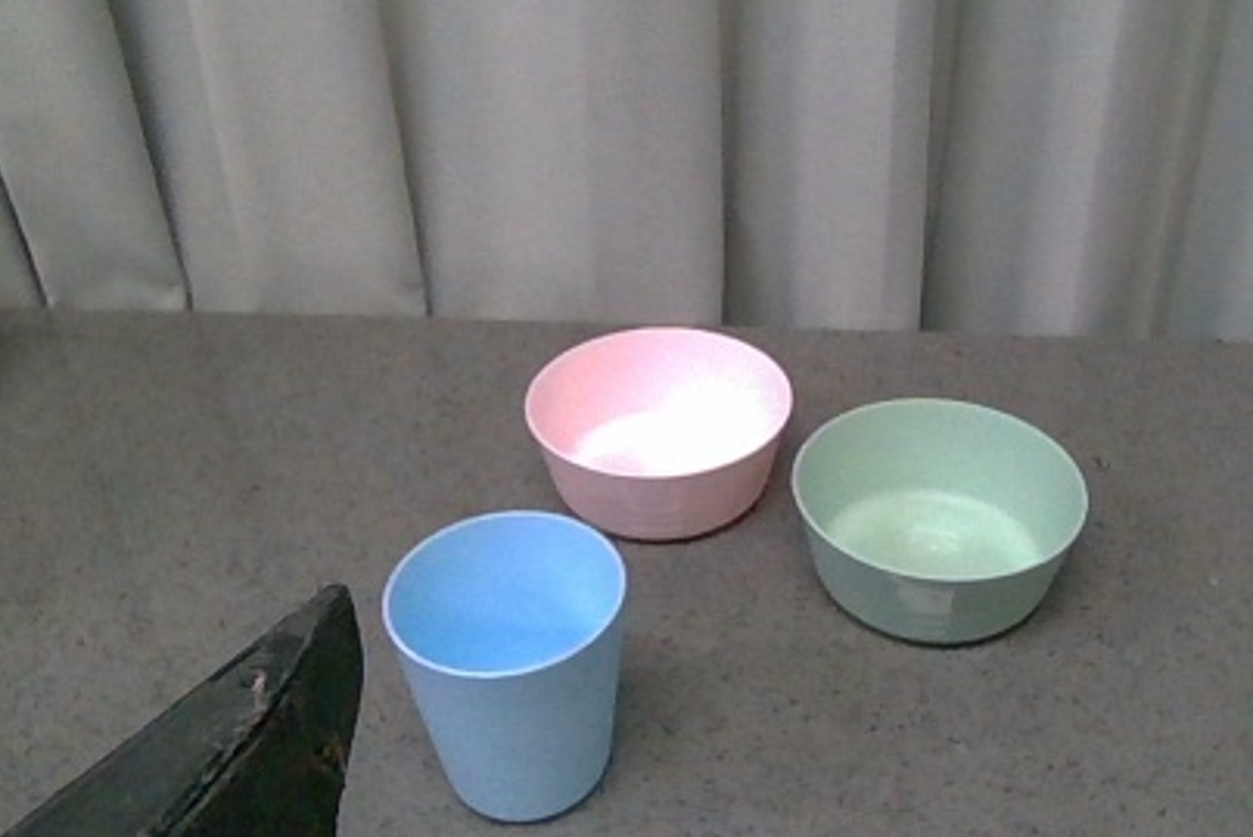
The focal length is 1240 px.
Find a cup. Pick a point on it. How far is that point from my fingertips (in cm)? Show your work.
Where the fingertips would meet: pixel (839, 620), depth ≈ 10.0 cm
Cup: pixel (502, 608), depth ≈ 44.3 cm
Forward = object depth - fingertip depth = 44.3 - 10.0 = 34.3 cm
Right of the fingertips ≈ -9.4 cm
Down from the fingertips ≈ 7.3 cm
Distance = sqrt(forward^2 + right^2 + down^2) = sqrt(34.3^2 + (-9.4)^2 + 7.3^2) = 36.3 cm
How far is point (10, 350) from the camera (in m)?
0.69
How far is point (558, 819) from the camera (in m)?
0.42
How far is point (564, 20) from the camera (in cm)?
62.0
